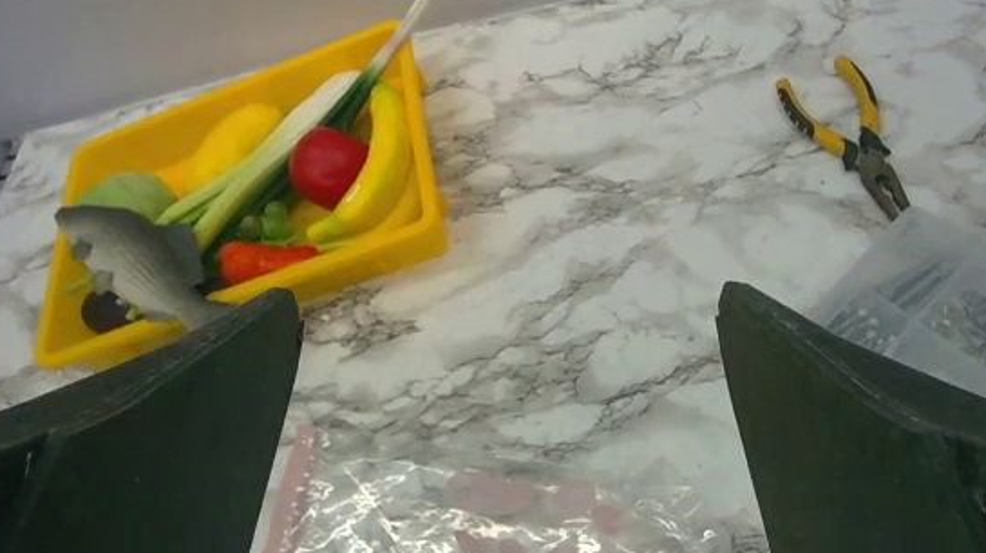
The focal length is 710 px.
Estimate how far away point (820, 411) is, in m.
0.10
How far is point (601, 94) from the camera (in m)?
0.64
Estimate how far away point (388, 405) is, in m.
0.55
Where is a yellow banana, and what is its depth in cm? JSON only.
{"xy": [379, 185], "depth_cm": 56.3}
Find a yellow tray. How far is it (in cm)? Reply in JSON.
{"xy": [158, 141], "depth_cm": 71.6}
